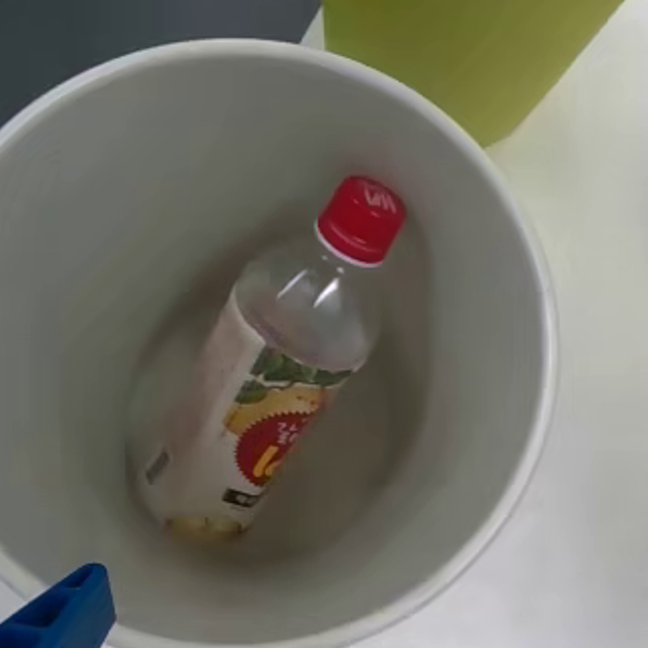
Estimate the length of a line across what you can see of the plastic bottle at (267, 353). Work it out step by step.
True size: about 6.1 cm
Opposite edges: (215, 325), (336, 390)
Size in the image = sqrt((336 - 215)^2 + (390 - 325)^2) = 137 px
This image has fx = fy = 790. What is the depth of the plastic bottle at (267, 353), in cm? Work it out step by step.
Distance = focal length * true size / size in the image = 790 * 6.1 / 137 = 35.2 cm
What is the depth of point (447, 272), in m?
0.34
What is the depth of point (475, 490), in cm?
29.0
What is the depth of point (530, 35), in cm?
39.0
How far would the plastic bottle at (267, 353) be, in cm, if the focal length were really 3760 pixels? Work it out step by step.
Distance = focal length * true size / size in the image = 3760 * 6.1 / 137 = 167.4 cm
